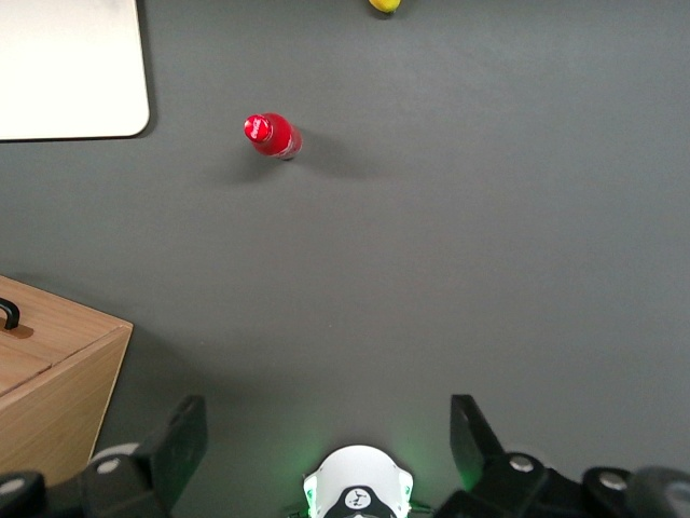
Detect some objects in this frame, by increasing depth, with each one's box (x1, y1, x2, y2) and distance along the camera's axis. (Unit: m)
red bottle: [245, 113, 302, 160], 0.474 m
wooden box: [0, 276, 133, 485], 0.514 m
silver laptop: [0, 0, 149, 140], 0.596 m

